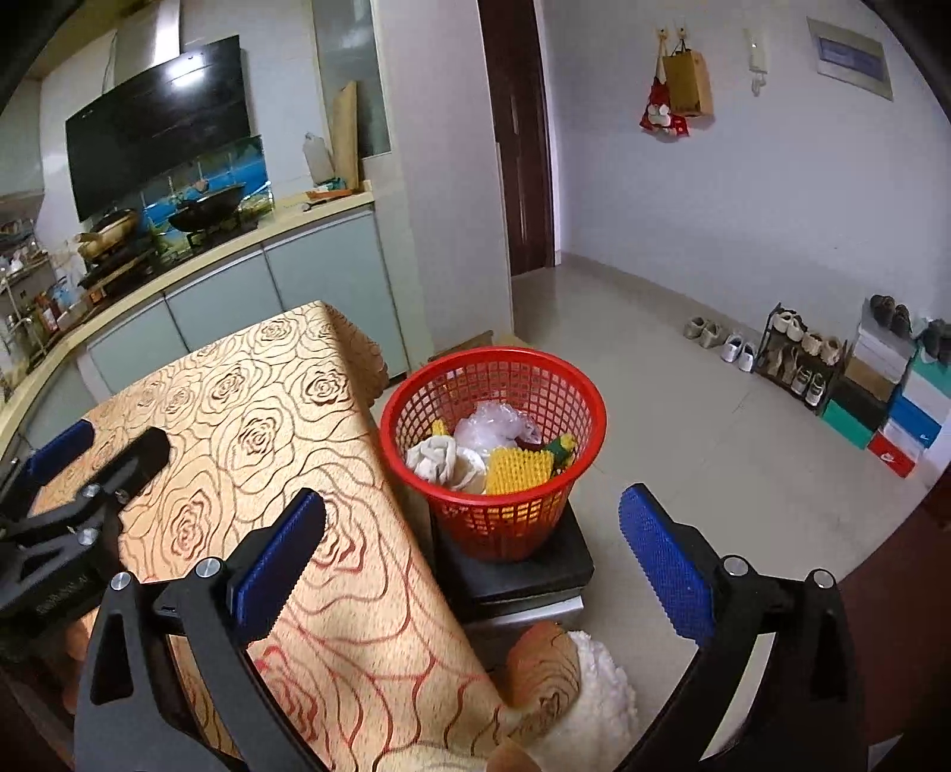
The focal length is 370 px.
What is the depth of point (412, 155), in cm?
78.7
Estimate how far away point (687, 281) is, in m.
1.64
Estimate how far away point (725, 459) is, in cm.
99.0
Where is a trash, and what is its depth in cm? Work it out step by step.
Pixel: (494, 455)
Edges: (487, 471), (551, 471)
Size in pixels = 551 - 487 = 64 px
True size: about 6.2 cm
Distance from the camera = focal length * true size / size in pixels = 370 * 6.2 / 64 = 35.8 cm
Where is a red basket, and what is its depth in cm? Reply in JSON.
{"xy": [416, 392], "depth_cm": 37.8}
